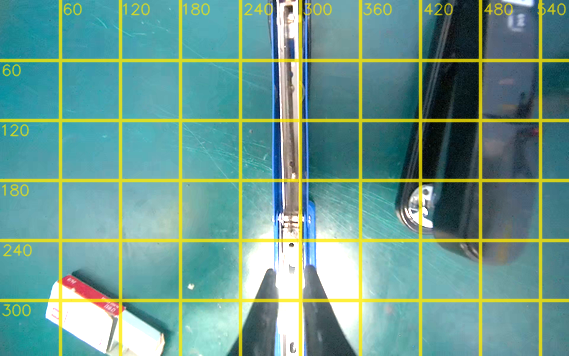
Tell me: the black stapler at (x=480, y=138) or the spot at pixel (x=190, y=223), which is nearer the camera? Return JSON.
{"estimate": "black stapler at (x=480, y=138)"}
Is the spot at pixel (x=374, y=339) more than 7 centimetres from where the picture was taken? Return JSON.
{"estimate": true}
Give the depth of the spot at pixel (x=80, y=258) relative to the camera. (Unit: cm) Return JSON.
{"estimate_cm": 19.6}
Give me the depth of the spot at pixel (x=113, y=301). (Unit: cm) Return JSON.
{"estimate_cm": 19.3}
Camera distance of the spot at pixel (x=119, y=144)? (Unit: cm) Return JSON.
{"estimate_cm": 18.1}
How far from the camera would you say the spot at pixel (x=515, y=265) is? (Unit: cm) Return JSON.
{"estimate_cm": 14.1}
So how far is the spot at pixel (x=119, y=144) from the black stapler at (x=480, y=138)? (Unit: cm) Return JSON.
{"estimate_cm": 25.7}
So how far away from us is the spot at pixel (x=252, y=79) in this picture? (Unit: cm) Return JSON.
{"estimate_cm": 15.8}
